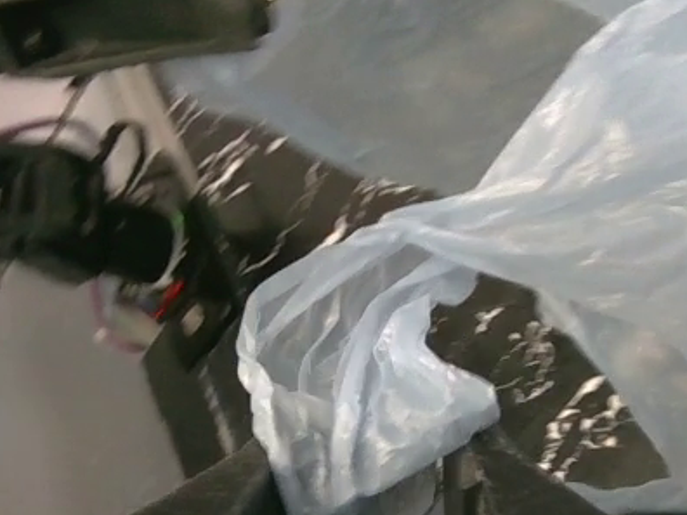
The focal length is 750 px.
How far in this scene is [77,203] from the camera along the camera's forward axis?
0.515 metres

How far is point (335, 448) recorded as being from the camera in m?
0.120

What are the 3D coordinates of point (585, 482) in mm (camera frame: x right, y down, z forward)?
(107, 99, 316)

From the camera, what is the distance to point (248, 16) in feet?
0.667

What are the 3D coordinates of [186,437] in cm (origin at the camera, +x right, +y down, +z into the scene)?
(-11.1, 13.0, 54.2)

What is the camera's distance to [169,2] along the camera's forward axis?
0.687 feet

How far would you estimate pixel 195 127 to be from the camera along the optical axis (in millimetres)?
638

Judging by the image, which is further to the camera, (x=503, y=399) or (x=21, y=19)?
(x=503, y=399)

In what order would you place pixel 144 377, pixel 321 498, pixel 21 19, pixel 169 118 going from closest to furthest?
pixel 321 498 < pixel 21 19 < pixel 144 377 < pixel 169 118

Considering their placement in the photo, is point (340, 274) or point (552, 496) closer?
point (552, 496)

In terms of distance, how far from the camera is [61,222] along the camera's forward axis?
19.90 inches

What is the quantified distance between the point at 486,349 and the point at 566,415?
2.24 inches

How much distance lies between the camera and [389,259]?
0.149 metres

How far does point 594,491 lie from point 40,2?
274mm

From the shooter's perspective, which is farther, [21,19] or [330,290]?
[21,19]

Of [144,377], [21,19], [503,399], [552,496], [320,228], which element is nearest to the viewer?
[552,496]

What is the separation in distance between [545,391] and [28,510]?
54.7 centimetres

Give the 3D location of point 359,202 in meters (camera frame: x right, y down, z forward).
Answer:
(0.012, -0.033, 0.470)

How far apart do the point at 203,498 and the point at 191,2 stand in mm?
151

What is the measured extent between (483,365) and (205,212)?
295 mm

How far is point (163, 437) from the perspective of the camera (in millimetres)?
565

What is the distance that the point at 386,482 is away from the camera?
0.382 feet

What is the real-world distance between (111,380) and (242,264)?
0.182 m
